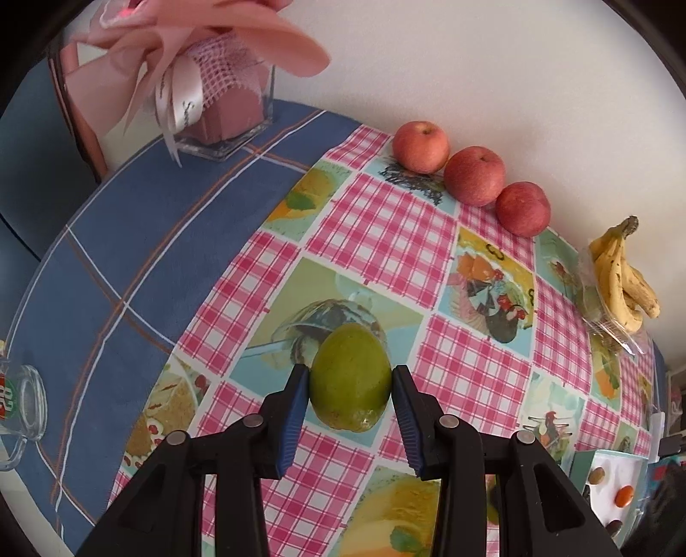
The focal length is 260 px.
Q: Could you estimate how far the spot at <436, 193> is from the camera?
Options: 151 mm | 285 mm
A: 285 mm
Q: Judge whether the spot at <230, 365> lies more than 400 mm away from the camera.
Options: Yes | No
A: No
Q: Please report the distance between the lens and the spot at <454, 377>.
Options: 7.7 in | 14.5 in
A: 7.7 in
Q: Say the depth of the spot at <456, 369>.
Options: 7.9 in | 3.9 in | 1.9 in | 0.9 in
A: 7.9 in
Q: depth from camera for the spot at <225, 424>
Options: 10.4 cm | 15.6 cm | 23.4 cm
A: 15.6 cm
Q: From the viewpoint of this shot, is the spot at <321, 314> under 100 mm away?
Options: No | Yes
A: No
